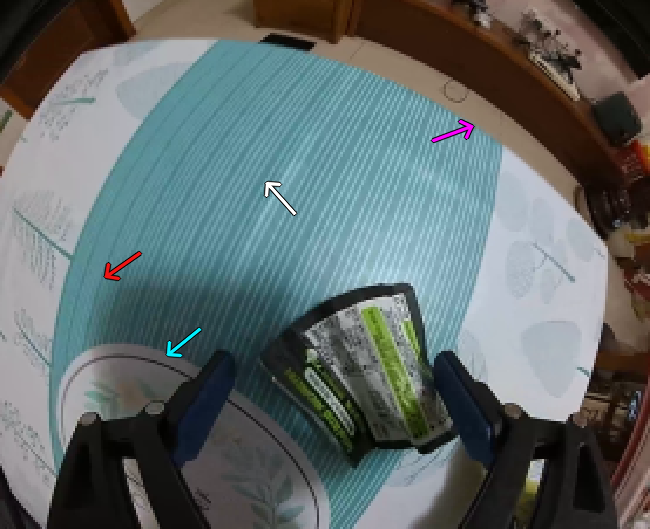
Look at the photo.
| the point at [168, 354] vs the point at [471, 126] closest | the point at [168, 354] |
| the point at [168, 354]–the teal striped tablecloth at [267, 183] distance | 100 millimeters |
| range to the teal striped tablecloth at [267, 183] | 130 millimeters |
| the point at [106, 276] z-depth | 114 millimeters |
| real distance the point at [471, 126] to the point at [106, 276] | 250 millimeters |
